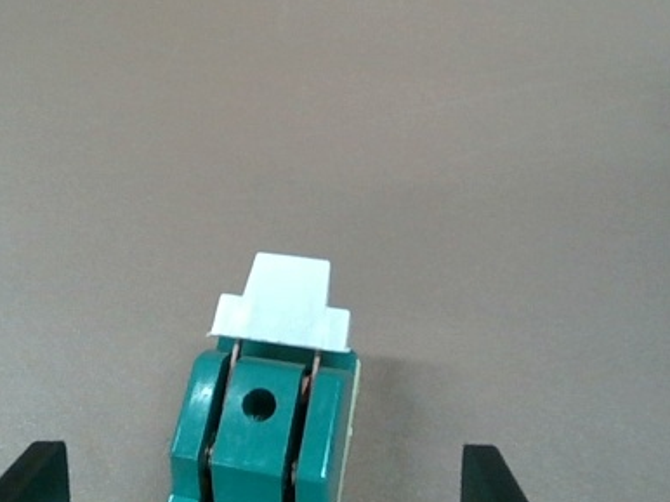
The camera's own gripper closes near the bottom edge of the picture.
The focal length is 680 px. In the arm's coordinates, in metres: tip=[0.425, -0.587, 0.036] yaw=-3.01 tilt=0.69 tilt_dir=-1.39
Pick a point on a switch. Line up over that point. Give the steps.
Switch: at (259, 473)
Where the gripper would land: (265, 482)
Offset right in the image ≈ -0.002 m
Offset up in the image ≈ 0.001 m
Image right, in the arm's axes = (cos(yaw), sin(yaw)) = (cos(-3.01), sin(-3.01)) = (-0.991, -0.131)
Image up, in the arm's axes = (-sin(yaw), cos(yaw)) = (0.131, -0.991)
Move = offset right × image right + offset up × image up = -0.002 × (-0.991, -0.131) + 0.001 × (0.131, -0.991) = (0.002, -0.001) m
New position = tip + move = (0.425, -0.587) + (0.002, -0.001) = (0.427, -0.588) m
Length of the move = √(0.002² + (-0.001)²) = 0.002 m
Lined up to begin with (within 0.02 m)? 0.002 < 0.02, so yes
